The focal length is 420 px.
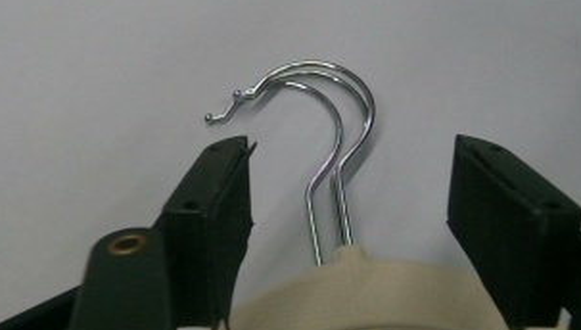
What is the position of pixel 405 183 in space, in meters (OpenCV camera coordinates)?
(0.042, 0.007, 0.150)

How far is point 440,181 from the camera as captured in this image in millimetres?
150

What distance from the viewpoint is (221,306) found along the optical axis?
0.250ft

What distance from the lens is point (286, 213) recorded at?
5.79 inches

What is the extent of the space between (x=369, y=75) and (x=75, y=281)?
131mm

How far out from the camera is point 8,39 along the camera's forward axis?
188 millimetres

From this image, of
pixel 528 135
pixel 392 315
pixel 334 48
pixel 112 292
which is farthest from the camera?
pixel 334 48

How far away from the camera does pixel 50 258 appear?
0.473 feet

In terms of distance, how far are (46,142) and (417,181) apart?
0.464ft

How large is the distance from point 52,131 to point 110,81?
0.030 m

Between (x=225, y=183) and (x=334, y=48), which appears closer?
(x=225, y=183)

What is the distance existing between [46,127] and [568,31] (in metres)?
0.225

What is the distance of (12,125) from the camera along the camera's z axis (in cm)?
16.8

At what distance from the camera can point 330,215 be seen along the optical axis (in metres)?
0.146

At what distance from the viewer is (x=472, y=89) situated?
16.6 centimetres

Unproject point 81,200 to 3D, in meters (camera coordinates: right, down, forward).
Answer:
(-0.075, 0.013, 0.153)

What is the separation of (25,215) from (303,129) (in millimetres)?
104

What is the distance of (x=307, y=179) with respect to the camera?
0.152m

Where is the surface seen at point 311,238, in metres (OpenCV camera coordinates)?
(0.007, 0.025, 0.143)

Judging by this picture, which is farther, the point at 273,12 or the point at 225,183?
the point at 273,12

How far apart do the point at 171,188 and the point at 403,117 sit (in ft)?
0.302

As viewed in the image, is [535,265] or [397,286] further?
[397,286]

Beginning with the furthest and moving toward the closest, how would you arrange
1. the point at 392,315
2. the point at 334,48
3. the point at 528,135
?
the point at 334,48
the point at 528,135
the point at 392,315
